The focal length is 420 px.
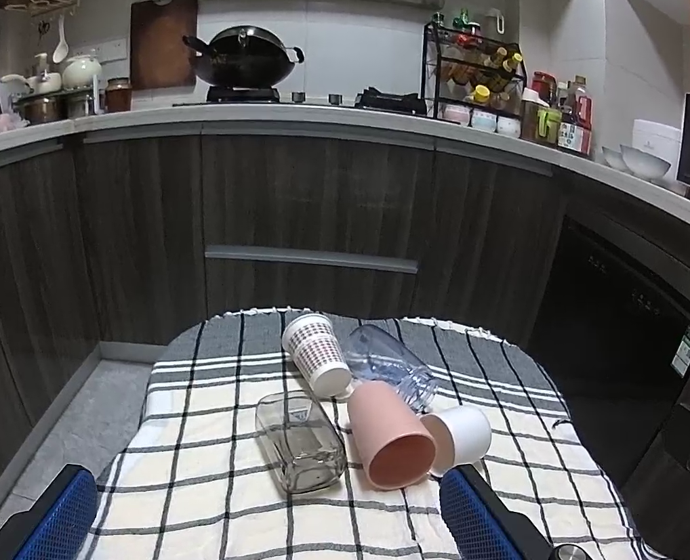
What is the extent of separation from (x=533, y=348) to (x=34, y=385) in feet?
4.74

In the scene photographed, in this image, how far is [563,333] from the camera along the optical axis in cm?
104.6

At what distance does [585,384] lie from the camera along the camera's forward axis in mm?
909

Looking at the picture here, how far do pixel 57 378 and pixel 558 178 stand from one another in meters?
1.54

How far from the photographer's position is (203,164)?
3.373 ft

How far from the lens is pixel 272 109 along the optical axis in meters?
0.97

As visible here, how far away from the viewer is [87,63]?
1.21 metres

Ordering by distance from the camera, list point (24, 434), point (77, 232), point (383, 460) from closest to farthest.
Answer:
point (383, 460) < point (24, 434) < point (77, 232)

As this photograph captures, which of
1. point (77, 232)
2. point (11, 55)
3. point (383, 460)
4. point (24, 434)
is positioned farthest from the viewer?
point (11, 55)

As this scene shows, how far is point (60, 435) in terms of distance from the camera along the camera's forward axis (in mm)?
915

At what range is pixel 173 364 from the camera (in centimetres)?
52.9

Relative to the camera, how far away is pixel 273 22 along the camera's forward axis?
1371 millimetres

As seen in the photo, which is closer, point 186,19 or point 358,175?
point 358,175

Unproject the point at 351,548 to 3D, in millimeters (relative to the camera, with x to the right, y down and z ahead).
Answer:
(14, 232, 311)

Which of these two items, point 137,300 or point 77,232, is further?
point 137,300

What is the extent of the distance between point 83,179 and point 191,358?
808 millimetres

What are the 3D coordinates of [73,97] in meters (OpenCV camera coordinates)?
(-0.976, -0.759, 1.240)

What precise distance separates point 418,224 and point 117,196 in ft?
2.75

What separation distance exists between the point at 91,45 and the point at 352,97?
108.4cm

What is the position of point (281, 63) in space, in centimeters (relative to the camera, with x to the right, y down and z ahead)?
(-16.3, -67.7, 115.6)

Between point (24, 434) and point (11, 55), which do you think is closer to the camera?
point (24, 434)

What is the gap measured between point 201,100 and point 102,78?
16.28 inches

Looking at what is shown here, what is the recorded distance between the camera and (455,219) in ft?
3.69
